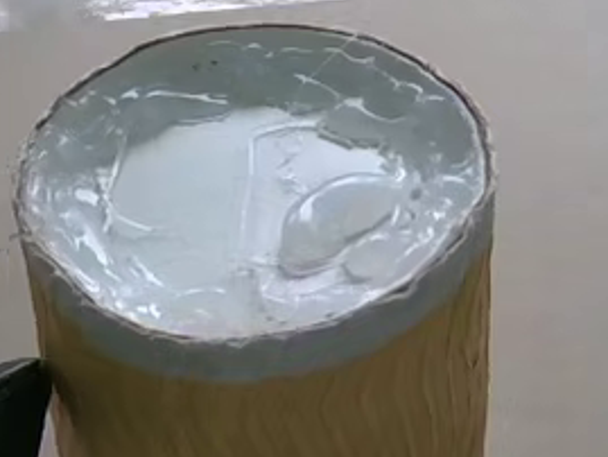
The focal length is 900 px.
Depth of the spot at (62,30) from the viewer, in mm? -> Around 272 mm.
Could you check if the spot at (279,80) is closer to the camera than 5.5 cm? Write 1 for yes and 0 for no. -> 0
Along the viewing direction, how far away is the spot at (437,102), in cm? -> Somewhere near 10.3 cm.
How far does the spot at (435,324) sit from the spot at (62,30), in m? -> About 0.207 m, straight-line.
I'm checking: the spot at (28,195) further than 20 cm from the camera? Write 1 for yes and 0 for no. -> 0
